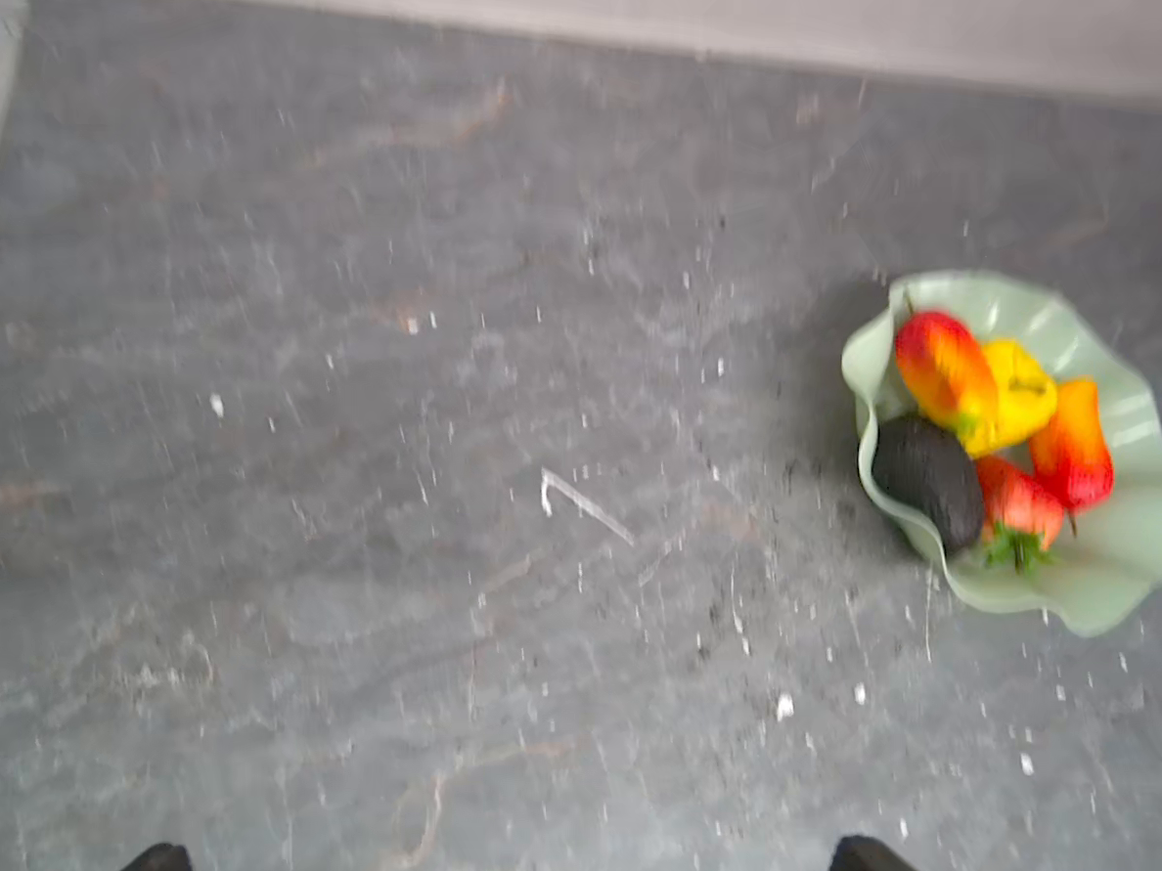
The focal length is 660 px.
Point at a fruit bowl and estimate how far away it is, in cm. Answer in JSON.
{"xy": [1111, 560], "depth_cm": 41.2}
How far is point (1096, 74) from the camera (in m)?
0.628
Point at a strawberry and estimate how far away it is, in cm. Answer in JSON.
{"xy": [1026, 511], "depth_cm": 41.0}
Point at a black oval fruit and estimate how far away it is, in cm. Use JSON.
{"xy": [921, 462], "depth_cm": 41.0}
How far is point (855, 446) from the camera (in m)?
0.456
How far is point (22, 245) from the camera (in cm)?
40.1
